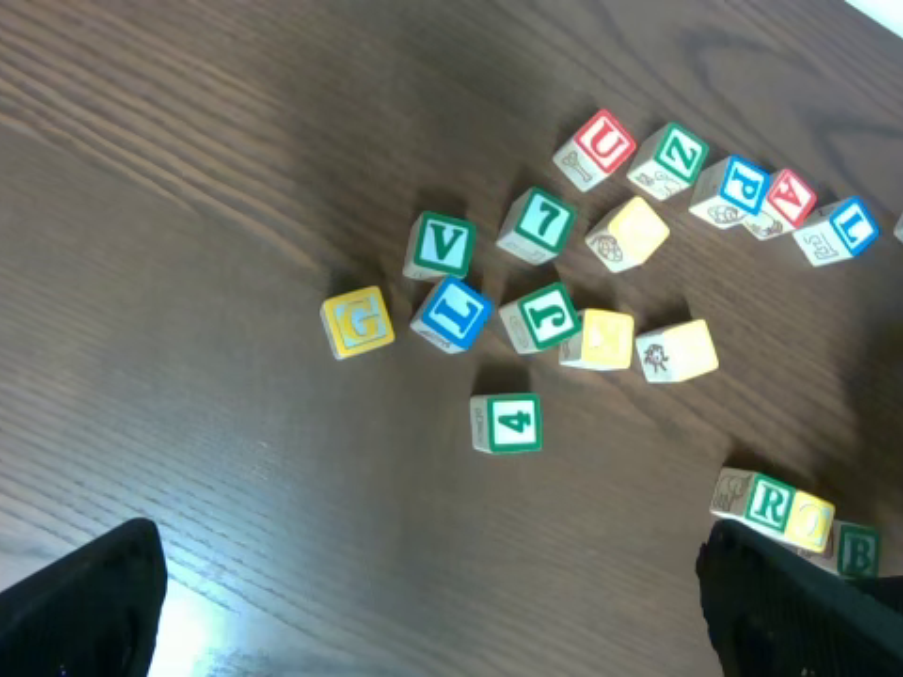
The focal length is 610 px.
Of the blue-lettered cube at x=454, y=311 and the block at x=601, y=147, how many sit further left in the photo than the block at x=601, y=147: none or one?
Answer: one
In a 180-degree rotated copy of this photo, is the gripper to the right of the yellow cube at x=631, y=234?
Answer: yes
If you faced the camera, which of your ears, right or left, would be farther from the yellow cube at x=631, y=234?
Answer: right
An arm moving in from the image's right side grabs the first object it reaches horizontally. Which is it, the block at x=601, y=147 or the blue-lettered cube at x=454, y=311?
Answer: the block
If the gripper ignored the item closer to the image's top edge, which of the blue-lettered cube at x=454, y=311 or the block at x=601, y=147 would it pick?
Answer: the blue-lettered cube
